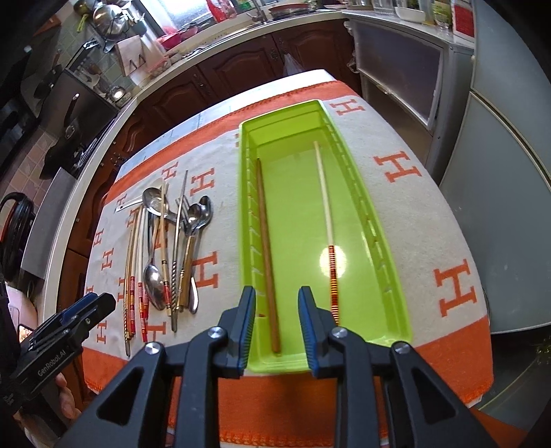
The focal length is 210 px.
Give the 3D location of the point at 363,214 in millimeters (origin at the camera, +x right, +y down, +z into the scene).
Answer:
(79, -21, 181)

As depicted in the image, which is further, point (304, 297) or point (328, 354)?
point (304, 297)

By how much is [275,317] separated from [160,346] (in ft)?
0.43

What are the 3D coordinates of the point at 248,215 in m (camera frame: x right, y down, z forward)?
(-0.027, -0.022, 0.204)

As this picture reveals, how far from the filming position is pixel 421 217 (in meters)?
0.18

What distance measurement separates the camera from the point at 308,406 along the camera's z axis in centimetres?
13.9

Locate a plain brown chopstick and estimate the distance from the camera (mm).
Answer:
(267,248), 214 mm

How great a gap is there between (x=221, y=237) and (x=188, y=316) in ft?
0.34

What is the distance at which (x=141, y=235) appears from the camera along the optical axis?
0.31m

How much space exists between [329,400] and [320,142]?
0.973 feet

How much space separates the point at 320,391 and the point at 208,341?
13.5 centimetres

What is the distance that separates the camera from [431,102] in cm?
39.8

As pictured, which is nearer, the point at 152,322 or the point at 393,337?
the point at 393,337

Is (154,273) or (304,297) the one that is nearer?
(304,297)

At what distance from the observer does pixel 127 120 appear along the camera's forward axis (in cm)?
65.5

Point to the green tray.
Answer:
(351, 193)

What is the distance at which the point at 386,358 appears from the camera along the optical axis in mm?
65

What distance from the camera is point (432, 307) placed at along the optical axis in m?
0.14

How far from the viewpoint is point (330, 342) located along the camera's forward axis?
7.6 cm
